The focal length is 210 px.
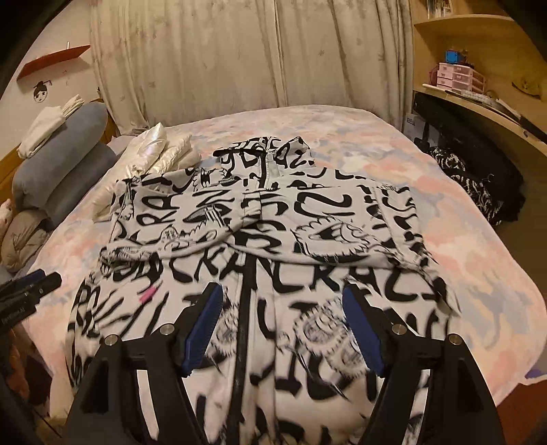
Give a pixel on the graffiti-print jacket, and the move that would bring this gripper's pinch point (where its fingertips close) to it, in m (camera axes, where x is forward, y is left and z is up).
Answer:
(260, 219), offset (0.370, 0.039, 0.062)

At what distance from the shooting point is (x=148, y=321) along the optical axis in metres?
0.309

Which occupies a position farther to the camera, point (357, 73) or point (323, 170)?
point (357, 73)

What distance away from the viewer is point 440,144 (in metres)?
0.960

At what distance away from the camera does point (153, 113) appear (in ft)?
5.433

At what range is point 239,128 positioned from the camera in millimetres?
1179

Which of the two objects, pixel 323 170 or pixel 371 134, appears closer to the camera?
pixel 323 170

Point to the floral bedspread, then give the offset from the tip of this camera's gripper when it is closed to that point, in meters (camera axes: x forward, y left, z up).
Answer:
(342, 130), offset (0.867, -0.352, 0.569)

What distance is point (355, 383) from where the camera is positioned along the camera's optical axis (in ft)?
0.699

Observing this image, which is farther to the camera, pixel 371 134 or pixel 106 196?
pixel 371 134

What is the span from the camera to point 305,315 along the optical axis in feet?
1.006

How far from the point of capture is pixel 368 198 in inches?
20.55

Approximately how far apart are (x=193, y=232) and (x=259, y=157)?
386 millimetres

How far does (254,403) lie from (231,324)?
5.22 inches

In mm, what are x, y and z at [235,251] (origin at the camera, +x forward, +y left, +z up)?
(432, 86, -43)

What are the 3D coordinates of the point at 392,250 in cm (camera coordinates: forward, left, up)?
(37.2, -23.1, -4.0)

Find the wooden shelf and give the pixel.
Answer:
(494, 114)

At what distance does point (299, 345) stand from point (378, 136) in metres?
1.034

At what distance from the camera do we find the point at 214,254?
430 millimetres

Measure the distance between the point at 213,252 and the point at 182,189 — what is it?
12.69 inches
